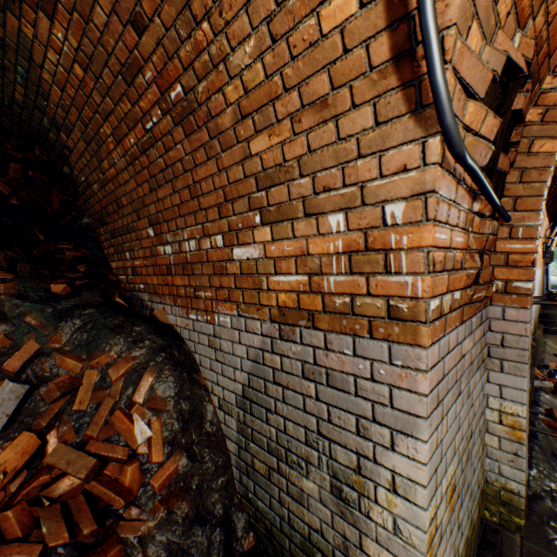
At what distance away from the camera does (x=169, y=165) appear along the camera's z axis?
210cm

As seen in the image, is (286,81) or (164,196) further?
(164,196)

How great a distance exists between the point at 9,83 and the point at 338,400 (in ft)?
13.2

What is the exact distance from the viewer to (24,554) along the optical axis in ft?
4.11

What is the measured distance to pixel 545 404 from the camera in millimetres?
4102

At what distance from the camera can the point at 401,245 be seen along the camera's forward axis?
1.06 m

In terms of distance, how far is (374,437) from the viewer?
122 cm

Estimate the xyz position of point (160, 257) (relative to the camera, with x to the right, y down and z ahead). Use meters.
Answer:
(-1.10, -0.20, 2.61)

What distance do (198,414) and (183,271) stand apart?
3.64 feet

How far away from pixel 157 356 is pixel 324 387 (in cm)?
142

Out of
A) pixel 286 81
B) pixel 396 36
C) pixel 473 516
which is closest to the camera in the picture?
pixel 396 36

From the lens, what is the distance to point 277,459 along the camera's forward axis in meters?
1.68

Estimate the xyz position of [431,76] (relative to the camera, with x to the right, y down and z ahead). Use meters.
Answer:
(0.45, -0.60, 0.83)

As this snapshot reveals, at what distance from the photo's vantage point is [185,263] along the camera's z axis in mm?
2273

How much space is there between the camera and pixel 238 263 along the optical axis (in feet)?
5.85

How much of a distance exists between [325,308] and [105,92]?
2.32 meters

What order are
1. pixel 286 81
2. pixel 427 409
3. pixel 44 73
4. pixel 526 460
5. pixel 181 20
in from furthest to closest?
pixel 44 73
pixel 526 460
pixel 181 20
pixel 286 81
pixel 427 409

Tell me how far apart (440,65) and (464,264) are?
34.1 inches

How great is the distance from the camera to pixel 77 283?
2664 mm

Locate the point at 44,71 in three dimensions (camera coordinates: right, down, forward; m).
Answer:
(-1.95, -1.72, 2.32)

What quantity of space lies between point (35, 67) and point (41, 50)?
282 mm

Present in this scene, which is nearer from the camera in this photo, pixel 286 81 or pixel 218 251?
pixel 286 81

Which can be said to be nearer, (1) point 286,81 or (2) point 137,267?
(1) point 286,81
